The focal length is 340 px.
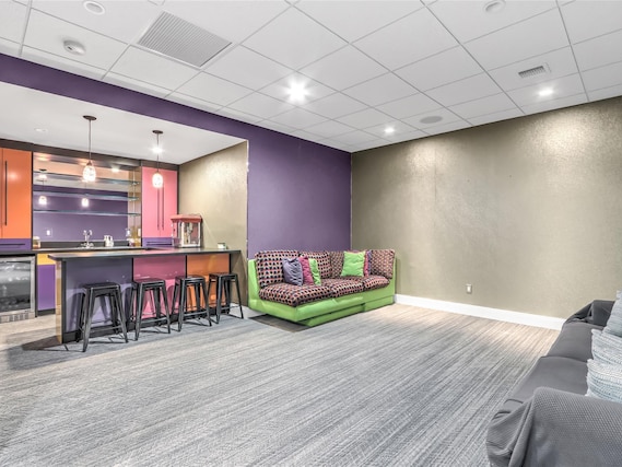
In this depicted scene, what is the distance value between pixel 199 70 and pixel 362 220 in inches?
166

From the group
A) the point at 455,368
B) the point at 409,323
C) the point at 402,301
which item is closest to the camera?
the point at 455,368

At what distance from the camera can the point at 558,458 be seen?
1.01m

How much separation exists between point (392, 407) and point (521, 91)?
150 inches

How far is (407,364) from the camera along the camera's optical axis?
3.25 metres

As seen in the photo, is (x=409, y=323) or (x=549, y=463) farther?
(x=409, y=323)

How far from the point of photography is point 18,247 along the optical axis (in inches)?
204

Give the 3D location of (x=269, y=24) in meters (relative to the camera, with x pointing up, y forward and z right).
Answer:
(1.69, 2.72, -0.33)

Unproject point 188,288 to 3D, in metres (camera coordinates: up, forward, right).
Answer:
(-0.82, 5.06, -1.83)

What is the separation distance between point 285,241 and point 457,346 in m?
3.07

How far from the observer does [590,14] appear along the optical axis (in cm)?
258

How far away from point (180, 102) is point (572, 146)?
5.15 metres

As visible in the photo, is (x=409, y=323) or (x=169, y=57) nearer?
(x=169, y=57)

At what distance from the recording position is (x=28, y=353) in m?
3.56

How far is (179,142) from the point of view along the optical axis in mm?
5369

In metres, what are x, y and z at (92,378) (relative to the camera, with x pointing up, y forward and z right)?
(-1.26, 2.94, -1.90)

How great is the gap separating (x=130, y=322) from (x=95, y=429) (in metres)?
2.45

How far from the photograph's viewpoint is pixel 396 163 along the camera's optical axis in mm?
6221

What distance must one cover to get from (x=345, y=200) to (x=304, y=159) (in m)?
1.37

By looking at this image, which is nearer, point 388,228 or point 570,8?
point 570,8

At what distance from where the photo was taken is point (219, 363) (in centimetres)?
329

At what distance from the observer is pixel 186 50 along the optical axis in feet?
10.2

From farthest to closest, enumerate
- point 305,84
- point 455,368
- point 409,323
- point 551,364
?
point 409,323 → point 305,84 → point 455,368 → point 551,364
